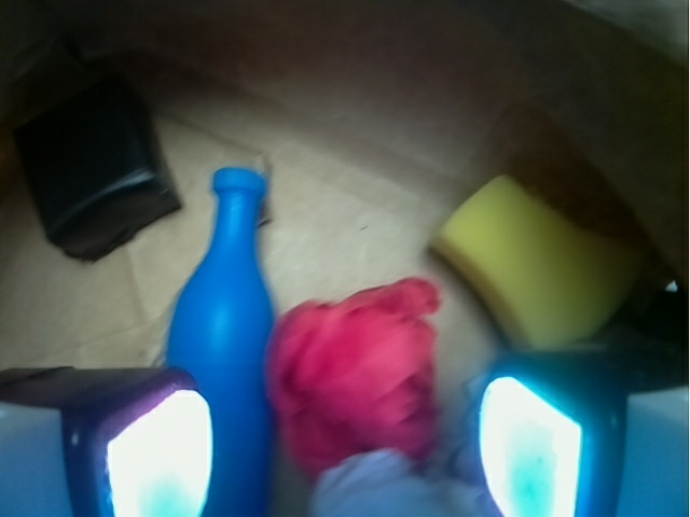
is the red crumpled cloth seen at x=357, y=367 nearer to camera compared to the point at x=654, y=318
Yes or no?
Yes

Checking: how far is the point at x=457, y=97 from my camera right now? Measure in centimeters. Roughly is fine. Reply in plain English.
The range from the camera to the point at x=457, y=97 is 11 cm.

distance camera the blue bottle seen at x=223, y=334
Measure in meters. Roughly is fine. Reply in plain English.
The z-distance from the camera to the blue bottle seen at x=223, y=334 is 0.09 m.

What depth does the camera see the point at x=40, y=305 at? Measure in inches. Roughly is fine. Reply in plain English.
The point at x=40, y=305 appears at a camera distance of 5 in.

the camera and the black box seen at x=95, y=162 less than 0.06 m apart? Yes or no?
No

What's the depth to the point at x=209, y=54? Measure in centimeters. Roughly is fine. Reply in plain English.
The distance from the camera to the point at x=209, y=54 is 13 cm.

